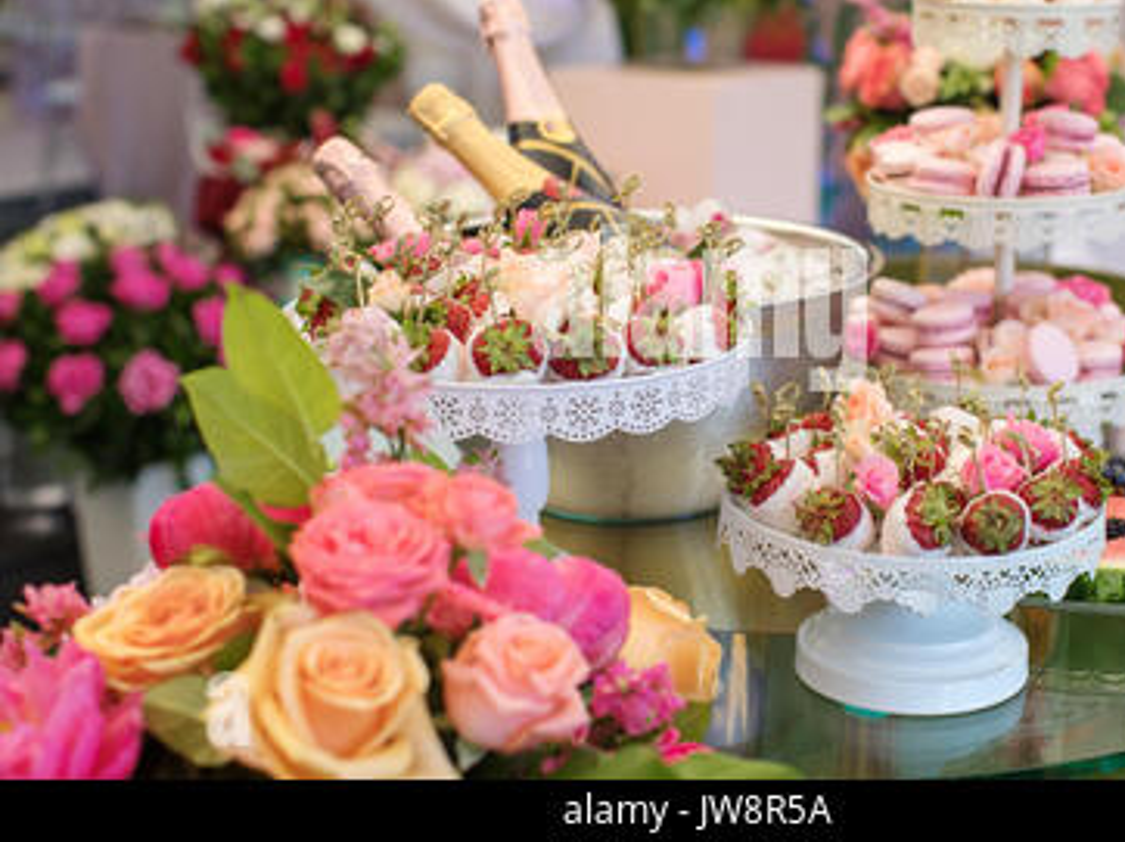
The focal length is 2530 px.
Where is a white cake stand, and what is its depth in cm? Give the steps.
Pixel: (909, 616)
Opposite edges: (734, 567), (1061, 598)
Size in pixels = √((1061 − 734)² + (598 − 567)²) = 328 px
Real size ≈ 19.6 cm
Depth = focal length × real size / size in pixels = 2530 × 19.6 / 328 = 151.2 cm
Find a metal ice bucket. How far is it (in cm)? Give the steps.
Pixel: (697, 445)
Opposite edges: (582, 520), (871, 256)
Size in pixels = √((871 − 582)² + (520 − 256)²) = 391 px
Real size ≈ 26.9 cm
Depth = focal length × real size / size in pixels = 2530 × 26.9 / 391 = 174.1 cm
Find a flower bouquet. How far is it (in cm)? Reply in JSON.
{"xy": [946, 82], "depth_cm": 204.9}
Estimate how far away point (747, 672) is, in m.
1.551
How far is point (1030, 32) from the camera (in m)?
1.802
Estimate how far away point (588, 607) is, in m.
1.262
